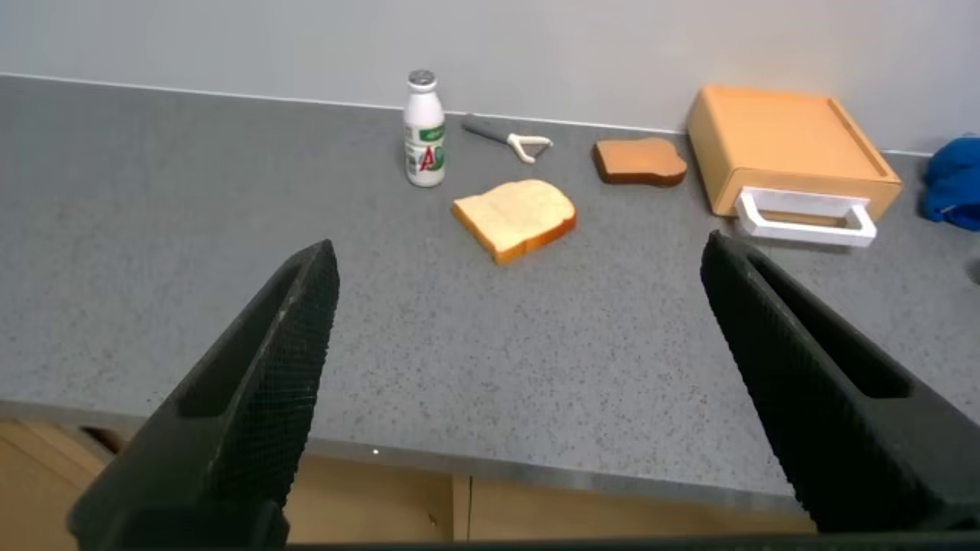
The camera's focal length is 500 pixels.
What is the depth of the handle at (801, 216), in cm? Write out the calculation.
Physical span ≈ 15.4 cm
Edge pixels: (736, 210), (873, 223)
Apparent span = sqrt((873 - 736)^2 + (223 - 210)^2) = 138 px
Distance from the camera = focal length * physical span / apparent span = 500 * 15.4 / 138 = 55.8 cm
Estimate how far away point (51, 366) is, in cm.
45.9
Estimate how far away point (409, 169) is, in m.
0.65
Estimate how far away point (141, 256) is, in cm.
56.0
